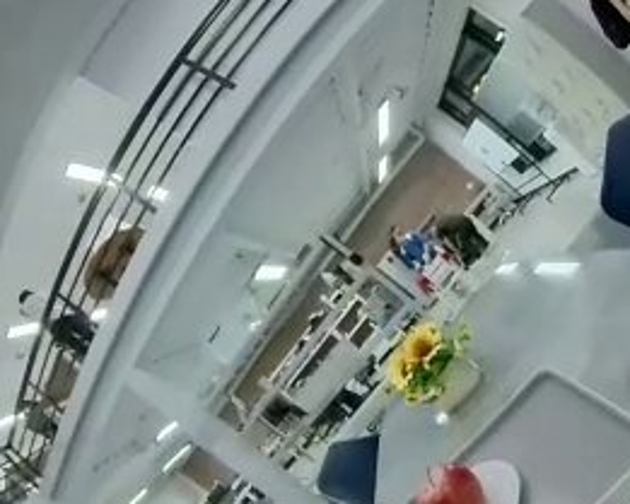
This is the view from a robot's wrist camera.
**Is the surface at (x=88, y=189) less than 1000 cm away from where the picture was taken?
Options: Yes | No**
Yes

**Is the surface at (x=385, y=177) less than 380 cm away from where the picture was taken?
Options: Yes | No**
No

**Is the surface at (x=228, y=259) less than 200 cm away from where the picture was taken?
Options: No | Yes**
No

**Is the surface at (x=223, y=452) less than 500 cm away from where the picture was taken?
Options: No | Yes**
Yes

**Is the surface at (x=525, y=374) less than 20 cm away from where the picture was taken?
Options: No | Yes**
No

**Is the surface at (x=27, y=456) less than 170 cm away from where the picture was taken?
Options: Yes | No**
No

